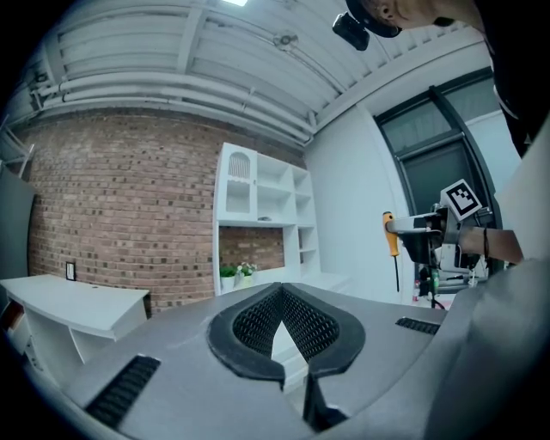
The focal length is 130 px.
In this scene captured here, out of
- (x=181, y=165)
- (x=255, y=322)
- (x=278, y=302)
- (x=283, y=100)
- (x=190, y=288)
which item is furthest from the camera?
(x=283, y=100)

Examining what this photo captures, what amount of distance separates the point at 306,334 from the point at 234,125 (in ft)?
6.295

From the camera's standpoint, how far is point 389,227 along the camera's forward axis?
22.3 centimetres

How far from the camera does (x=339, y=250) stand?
1410 millimetres

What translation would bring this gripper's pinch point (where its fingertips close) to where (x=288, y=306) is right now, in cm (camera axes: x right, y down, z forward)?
(0.0, 1.7, -1.7)

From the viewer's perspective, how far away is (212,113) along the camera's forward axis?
3.941 feet

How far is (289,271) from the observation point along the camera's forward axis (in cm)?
125.8

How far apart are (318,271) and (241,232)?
2.915 ft

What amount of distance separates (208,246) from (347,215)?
1456 millimetres

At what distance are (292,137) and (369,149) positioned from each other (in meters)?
1.047

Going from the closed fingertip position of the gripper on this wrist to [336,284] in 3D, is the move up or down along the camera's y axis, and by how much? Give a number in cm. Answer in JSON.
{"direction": "down", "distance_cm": 43.7}

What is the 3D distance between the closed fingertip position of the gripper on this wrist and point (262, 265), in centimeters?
125.5

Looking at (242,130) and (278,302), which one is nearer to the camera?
(278,302)

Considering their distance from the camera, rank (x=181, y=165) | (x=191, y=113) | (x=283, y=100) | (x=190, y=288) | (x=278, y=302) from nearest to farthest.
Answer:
(x=278, y=302)
(x=190, y=288)
(x=181, y=165)
(x=191, y=113)
(x=283, y=100)

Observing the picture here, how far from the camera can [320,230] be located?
164.5cm

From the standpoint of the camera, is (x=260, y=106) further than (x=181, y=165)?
Yes

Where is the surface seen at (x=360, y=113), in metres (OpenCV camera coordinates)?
(1.043, -1.343, 1.207)

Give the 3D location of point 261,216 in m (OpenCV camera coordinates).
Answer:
(-0.165, -0.029, 1.313)

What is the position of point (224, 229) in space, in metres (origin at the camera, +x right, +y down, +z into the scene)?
(-0.486, 0.100, 1.138)

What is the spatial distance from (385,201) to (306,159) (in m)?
1.362

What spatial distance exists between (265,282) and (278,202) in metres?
0.847

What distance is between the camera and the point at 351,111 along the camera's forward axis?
132.5cm

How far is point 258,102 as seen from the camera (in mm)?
1112

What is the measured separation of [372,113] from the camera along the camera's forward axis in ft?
4.038

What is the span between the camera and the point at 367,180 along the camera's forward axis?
1.202 metres

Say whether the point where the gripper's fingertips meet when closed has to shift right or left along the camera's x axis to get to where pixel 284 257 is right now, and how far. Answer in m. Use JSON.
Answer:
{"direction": "right", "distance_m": 0.061}

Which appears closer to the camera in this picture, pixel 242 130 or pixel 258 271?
pixel 258 271
